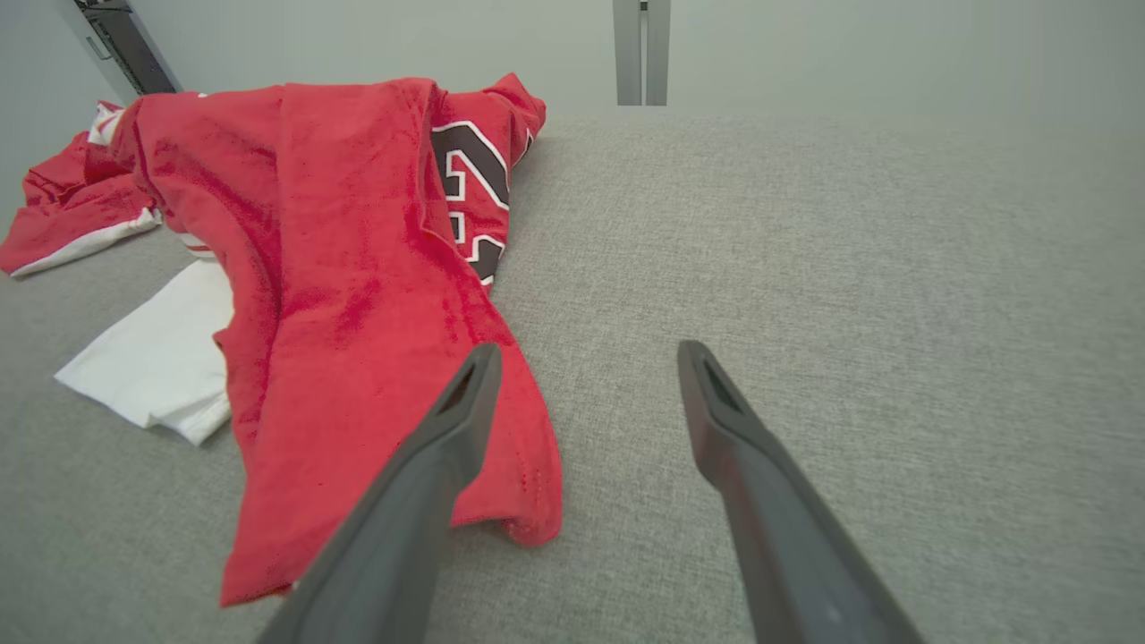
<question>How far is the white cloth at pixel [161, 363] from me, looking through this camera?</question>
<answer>~20.9cm</answer>
